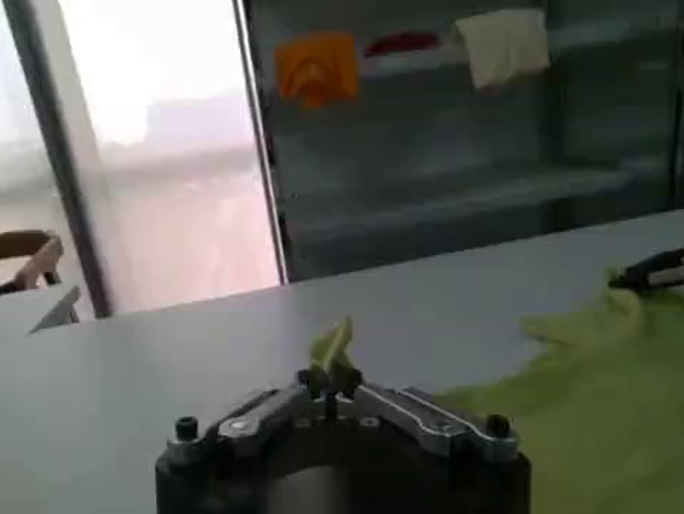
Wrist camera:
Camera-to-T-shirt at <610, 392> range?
From the lens, the T-shirt at <610, 392> is about 32.8 cm away.

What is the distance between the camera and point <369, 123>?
Measured from the camera, point <369, 123> is 145.1 cm away.

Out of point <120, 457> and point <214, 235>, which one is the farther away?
For point <120, 457> versus point <214, 235>, the deeper object is point <214, 235>.

